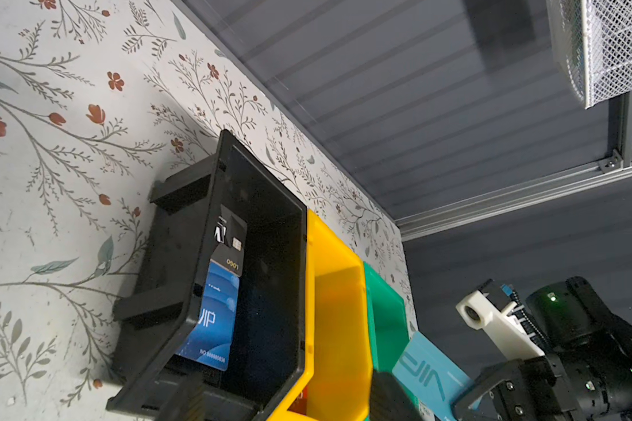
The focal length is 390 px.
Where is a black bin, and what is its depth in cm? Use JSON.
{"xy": [255, 359], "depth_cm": 30.7}
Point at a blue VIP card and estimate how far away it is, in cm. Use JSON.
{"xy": [205, 348], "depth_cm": 29.1}
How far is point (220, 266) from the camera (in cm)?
33.0
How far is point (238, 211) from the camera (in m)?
0.366
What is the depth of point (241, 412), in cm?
27.5
